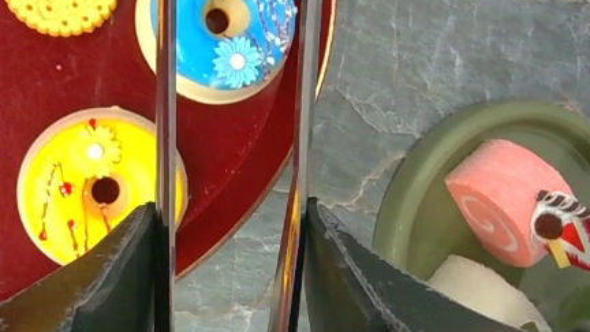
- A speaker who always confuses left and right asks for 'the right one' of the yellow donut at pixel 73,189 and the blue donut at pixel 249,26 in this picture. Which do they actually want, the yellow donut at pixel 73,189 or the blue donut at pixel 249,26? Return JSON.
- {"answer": "the yellow donut"}
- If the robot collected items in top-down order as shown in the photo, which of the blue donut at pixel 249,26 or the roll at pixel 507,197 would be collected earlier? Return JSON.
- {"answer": "the blue donut"}
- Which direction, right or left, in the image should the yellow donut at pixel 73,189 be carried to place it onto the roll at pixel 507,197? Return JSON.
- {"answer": "right"}
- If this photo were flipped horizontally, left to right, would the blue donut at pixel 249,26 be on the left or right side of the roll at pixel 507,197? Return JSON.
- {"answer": "right"}
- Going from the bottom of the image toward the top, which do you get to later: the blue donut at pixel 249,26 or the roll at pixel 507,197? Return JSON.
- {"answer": "the blue donut"}
